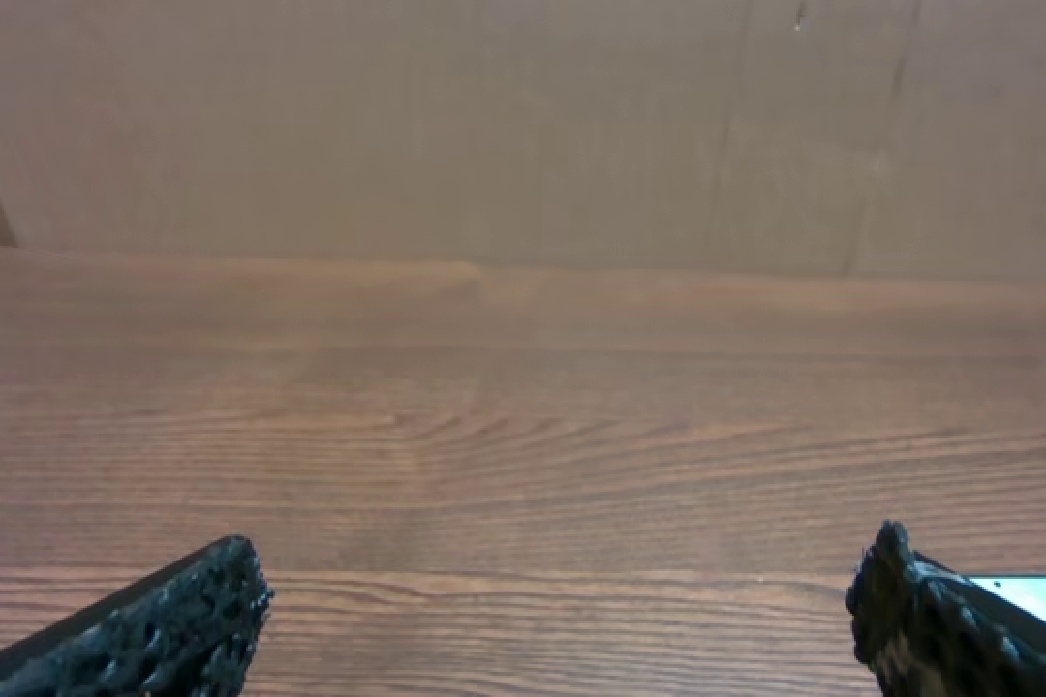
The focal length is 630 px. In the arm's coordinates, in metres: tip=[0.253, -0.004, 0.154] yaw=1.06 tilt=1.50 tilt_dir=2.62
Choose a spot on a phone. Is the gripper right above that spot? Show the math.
Phone: at (1045, 597)
Going straight down, the gripper lands: below the picture
Error right in the picture ~ 0.229 m
Error up in the picture ~ 0.125 m
Picture right, in the arm's axes = (cos(yaw), sin(yaw)) = (cos(1.06), sin(1.06)) = (0.489, 0.872)
Picture up, in the arm's axes = (-sin(yaw), cos(yaw)) = (-0.872, 0.489)
Move = error right * picture right + error up * picture up = 0.229 * (0.489, 0.872) + 0.125 * (-0.872, 0.489) = (0.003, 0.261) m
Goal = tip + move = (0.253, -0.004) + (0.003, 0.261) = (0.256, 0.257) m
Distance to move = sqrt(0.003**2 + 0.261**2) = 0.261 m
Lined up (within 0.02 m)? 0.261 >= 0.02, so no
